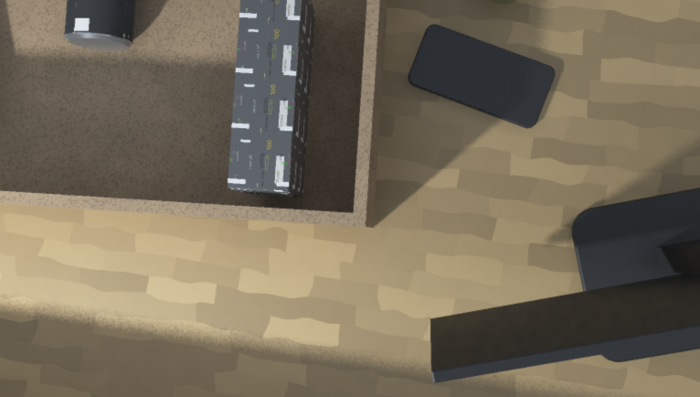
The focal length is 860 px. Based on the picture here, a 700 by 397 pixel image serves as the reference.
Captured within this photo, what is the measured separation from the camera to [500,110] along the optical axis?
958 millimetres

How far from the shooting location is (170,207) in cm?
87.3

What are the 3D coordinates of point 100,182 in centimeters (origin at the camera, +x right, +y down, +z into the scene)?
(-29.1, -1.9, 100.1)

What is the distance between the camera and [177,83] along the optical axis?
998 mm

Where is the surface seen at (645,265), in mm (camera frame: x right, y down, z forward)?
(320, 73, 935)

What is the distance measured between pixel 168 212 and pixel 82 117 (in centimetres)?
21.5

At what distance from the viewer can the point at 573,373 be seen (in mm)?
946

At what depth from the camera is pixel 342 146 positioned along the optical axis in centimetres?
97.8

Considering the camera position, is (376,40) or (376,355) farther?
(376,355)

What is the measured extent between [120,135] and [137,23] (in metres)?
0.133

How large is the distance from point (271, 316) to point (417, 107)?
28.8 cm

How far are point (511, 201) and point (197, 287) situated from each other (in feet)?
1.210

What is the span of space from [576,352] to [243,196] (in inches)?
20.98

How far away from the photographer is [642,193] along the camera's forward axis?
94.8cm

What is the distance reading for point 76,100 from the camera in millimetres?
1008

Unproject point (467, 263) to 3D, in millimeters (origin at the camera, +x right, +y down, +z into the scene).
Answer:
(131, 73, 962)

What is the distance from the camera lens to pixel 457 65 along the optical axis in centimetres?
96.5

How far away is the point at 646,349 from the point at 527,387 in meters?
0.133

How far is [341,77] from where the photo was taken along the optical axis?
98.1 centimetres
